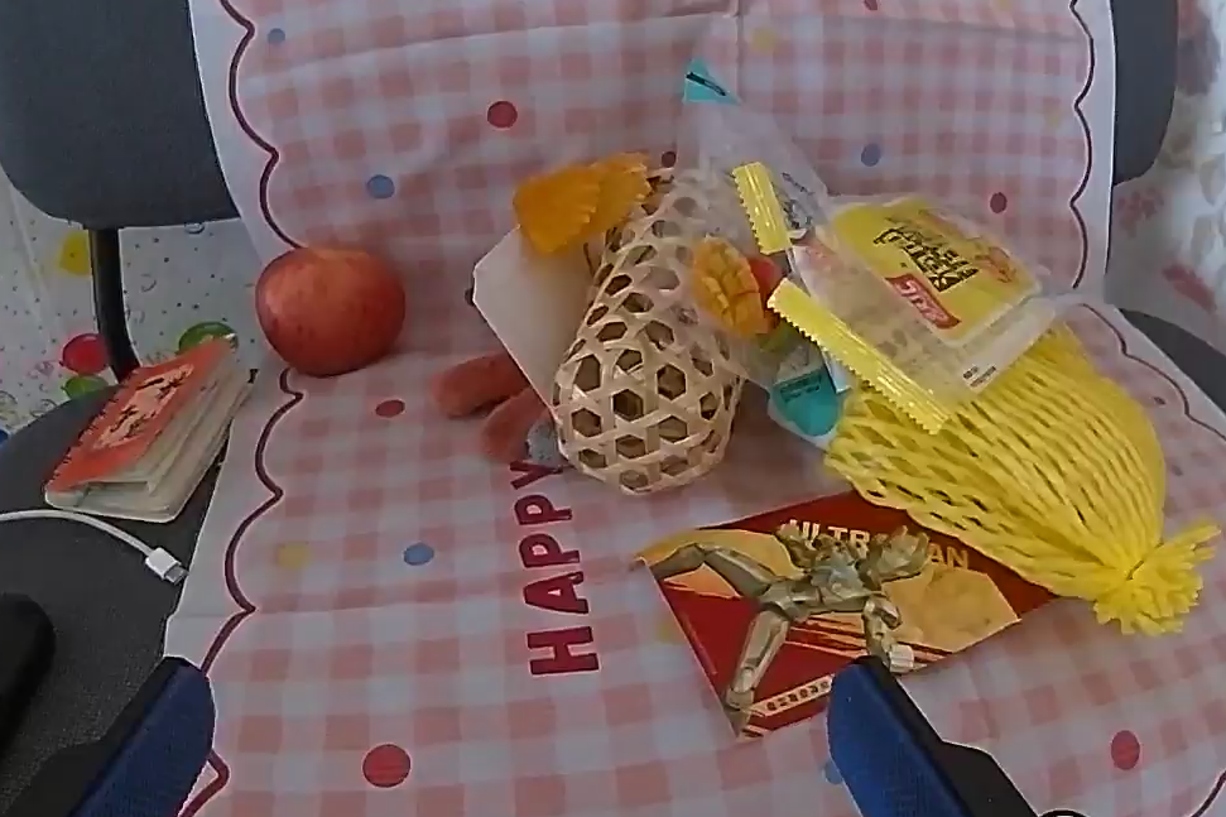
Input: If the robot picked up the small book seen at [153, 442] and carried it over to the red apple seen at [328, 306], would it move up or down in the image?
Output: up
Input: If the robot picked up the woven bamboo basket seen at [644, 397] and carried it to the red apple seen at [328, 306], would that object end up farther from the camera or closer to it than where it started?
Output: farther
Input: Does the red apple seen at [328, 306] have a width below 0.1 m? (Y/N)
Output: Y
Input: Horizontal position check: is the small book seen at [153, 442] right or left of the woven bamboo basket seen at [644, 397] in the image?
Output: left
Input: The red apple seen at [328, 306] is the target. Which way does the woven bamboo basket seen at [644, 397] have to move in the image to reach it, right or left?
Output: left
